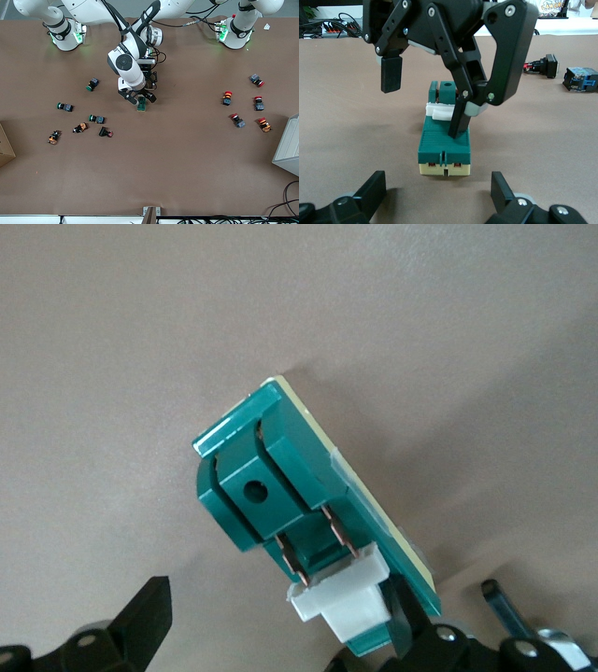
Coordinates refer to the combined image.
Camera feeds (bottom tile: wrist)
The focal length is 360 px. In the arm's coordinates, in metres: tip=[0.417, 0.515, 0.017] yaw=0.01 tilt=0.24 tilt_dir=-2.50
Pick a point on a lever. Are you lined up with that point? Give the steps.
Lever: pixel (347, 602)
Where the gripper would land: (286, 558)
Error right in the image ≈ 0.033 m
Error up in the image ≈ 0.013 m (as if seen from straight overhead; perspective puts the point's pixel below the landing spot)
Image right, in the arm's axes = (cos(yaw), sin(yaw)) = (cos(0.01), sin(0.01)) = (1.000, 0.010)
Image up, in the arm's axes = (-sin(yaw), cos(yaw)) = (-0.010, 1.000)
Move = error right × image right + error up × image up = 0.033 × (1.000, 0.010) + 0.013 × (-0.010, 1.000) = (0.033, 0.013) m
New position = tip + move = (0.417, 0.515) + (0.033, 0.013) = (0.450, 0.528) m
Length of the move = √(0.033² + 0.013²) = 0.035 m
Lined up (within 0.02 m)? 0.035 ≥ 0.02, so no
